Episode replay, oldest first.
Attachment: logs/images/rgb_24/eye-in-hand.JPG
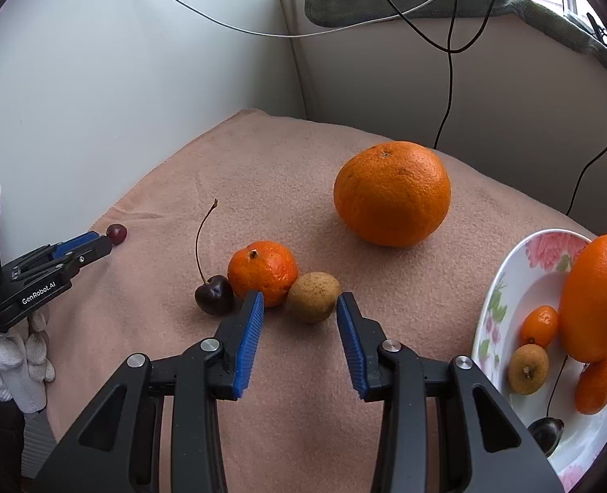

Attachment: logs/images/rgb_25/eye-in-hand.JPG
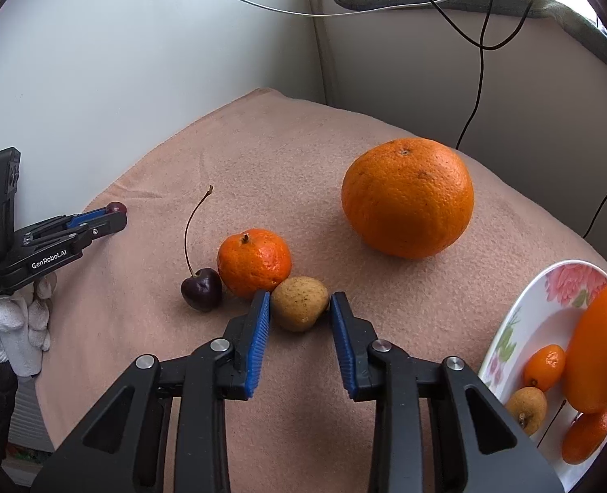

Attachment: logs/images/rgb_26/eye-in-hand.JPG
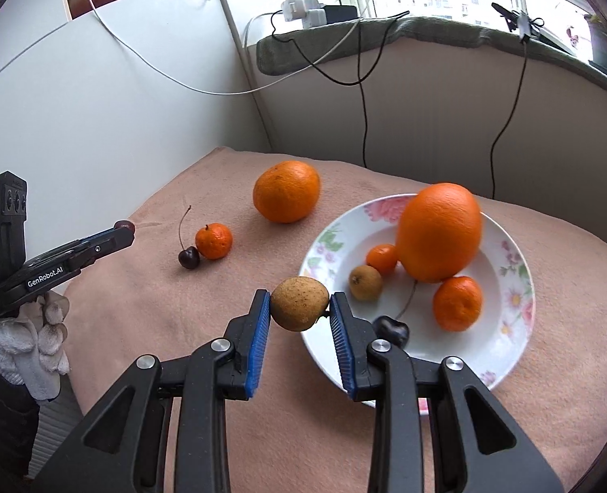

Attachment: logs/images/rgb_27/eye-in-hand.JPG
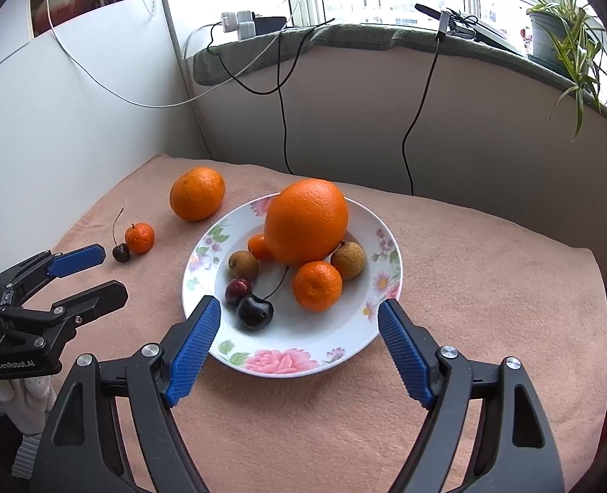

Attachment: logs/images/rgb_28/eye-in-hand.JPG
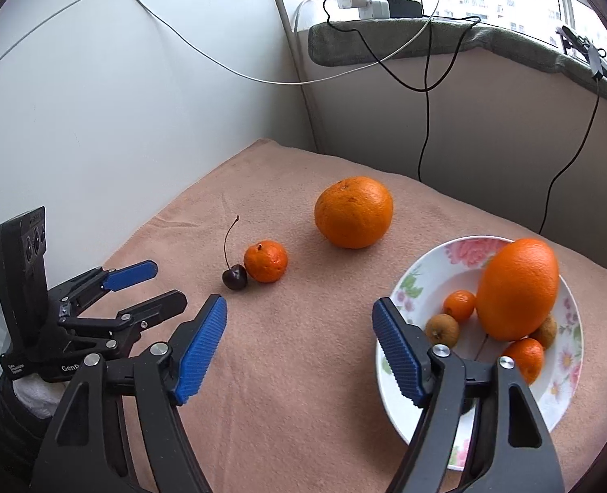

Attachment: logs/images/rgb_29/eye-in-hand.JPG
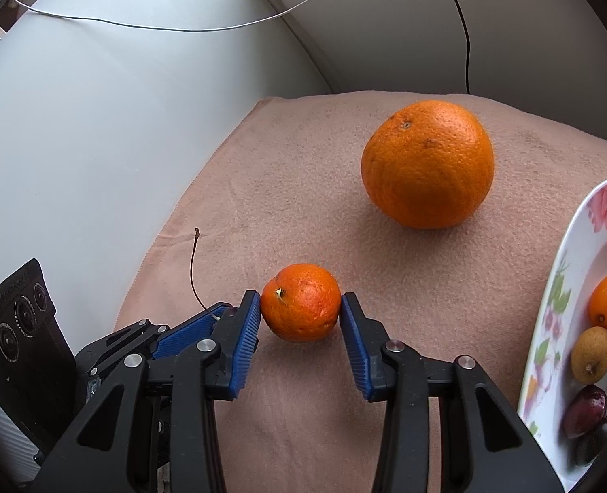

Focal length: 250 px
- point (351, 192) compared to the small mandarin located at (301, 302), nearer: small mandarin located at (301, 302)
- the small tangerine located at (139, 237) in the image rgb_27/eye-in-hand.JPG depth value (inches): 10
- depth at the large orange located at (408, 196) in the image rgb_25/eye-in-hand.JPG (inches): 4
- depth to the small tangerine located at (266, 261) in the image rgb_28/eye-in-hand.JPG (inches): 9
